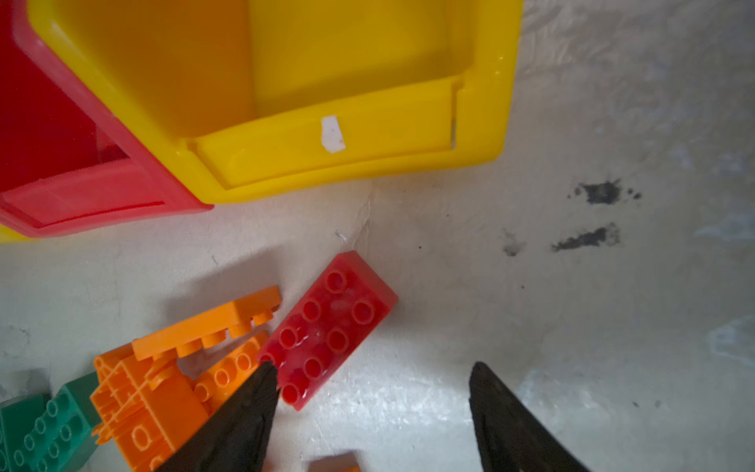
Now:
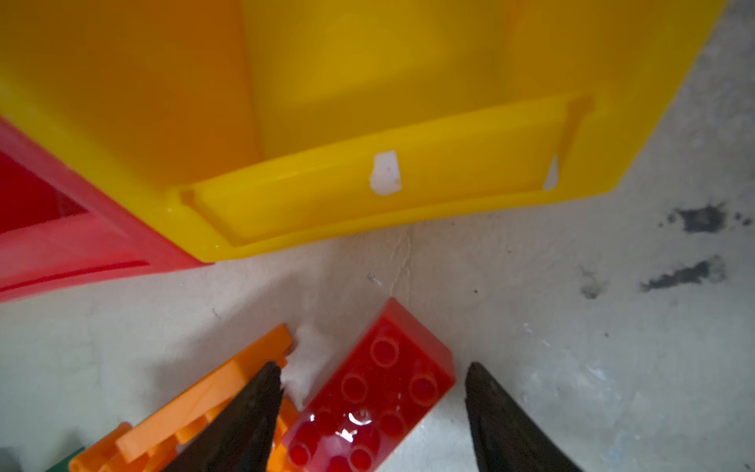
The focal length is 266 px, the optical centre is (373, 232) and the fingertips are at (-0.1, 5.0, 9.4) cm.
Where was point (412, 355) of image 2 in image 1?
[356, 285]
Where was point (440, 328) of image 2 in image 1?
[389, 275]
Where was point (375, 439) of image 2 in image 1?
[325, 352]
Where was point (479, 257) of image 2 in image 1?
[424, 219]
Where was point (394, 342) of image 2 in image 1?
[342, 274]
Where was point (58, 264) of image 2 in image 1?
[99, 202]
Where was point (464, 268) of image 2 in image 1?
[412, 228]
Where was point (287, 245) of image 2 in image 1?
[266, 193]
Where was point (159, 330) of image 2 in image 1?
[170, 272]
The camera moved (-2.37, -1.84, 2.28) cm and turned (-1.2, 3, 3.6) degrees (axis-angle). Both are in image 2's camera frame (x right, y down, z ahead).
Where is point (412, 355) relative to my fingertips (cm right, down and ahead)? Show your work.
Same point in image 1: (356, 285)
Lens distortion: small
Without the rotation = (356, 285) rotated by (1.2, -3, -3.6) degrees = (345, 281)
Disparity in y = 281 − 355 = -74 px
Pixels from centre = 281 − 232 = 49 px
Depth = (focal length × move down − pixels from centre × move ahead) ÷ disparity = (266 × (-1.84) − 49 × 2.28) ÷ (-74) = (-489.44 − 111.72) ÷ (-74) = -601.16 ÷ (-74) = 8.1 cm
Right of the camera ≈ 1.2 cm
Down from the camera ≈ 3.5 cm
Offset = (right, down, depth) − fingertips = (1.2, 3.5, 8.1) − (-0.1, 5.0, 9.4) = (1.3, -1.5, -1.3) cm
Between the fingers? no
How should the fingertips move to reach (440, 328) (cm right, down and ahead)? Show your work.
Same point in image 1: (389, 275)
Lens distortion: small
Without the rotation = (389, 275) rotated by (1.2, -3, -3.6) degrees = (378, 269)
Disparity in x = 378 − 440 = -62 px
Pixels from centre = 378 − 373 = 5 px
Depth = (focal length × move right − pixels from centre × move ahead) ÷ disparity = (266 × (-2.37) − 5 × 2.28) ÷ (-62) = (-630.42 − 11.4) ÷ (-62) = -641.82 ÷ (-62) = 10.4 cm
Right of the camera ≈ 2.6 cm
Down from the camera ≈ 3.5 cm
Offset = (right, down, depth) − fingertips = (2.6, 3.5, 10.4) − (-0.1, 5.0, 9.4) = (2.7, -1.5, 1.0) cm
Between the fingers? maybe
